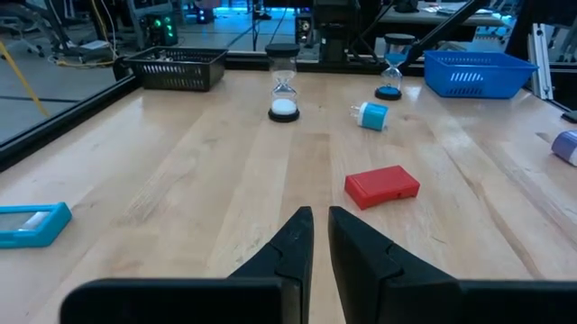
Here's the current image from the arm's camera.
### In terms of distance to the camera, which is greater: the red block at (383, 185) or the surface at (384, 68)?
surface at (384, 68)

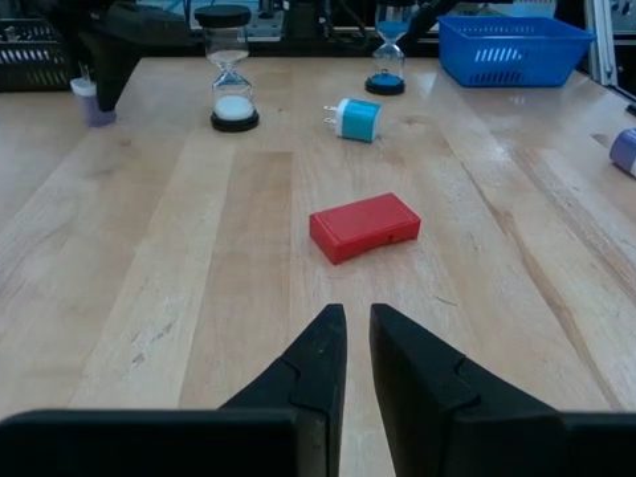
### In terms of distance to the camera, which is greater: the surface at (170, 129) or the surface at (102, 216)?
surface at (170, 129)

